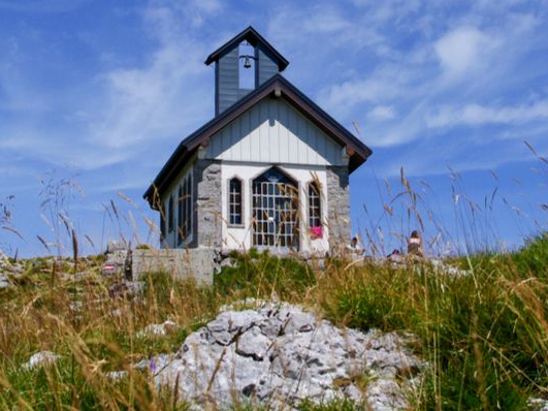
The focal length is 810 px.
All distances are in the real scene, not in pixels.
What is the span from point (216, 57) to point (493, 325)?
23.6 meters

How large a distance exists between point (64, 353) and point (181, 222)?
2167cm

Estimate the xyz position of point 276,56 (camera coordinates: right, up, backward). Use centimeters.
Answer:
(7, 505, -2711)

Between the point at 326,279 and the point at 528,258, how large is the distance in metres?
2.06

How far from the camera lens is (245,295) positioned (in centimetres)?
620

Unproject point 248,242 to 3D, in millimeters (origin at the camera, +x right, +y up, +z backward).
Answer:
(-775, -1086, -24179)

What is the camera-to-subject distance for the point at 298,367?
477 cm

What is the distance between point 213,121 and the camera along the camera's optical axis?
24.2 meters

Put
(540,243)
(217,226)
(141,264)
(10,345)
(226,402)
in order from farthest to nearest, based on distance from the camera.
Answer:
(217,226) → (141,264) → (540,243) → (10,345) → (226,402)

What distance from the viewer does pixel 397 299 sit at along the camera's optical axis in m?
5.33

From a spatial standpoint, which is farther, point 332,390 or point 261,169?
point 261,169

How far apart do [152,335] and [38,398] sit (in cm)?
121

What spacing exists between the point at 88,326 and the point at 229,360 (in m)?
0.83

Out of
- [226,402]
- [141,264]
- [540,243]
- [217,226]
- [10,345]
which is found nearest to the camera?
[226,402]

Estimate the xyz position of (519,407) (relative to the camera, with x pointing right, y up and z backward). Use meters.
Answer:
(1.32, -1.08, -4.45)

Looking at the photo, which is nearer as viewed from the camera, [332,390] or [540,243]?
[332,390]

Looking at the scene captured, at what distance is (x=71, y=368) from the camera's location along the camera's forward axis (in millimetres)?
4285

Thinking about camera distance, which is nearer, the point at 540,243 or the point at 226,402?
the point at 226,402

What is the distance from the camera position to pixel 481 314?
198 inches

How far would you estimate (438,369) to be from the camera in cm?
458

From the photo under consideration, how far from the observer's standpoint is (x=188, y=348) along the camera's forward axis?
4943mm

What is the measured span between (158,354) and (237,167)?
1991 centimetres

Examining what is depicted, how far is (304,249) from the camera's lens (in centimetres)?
742
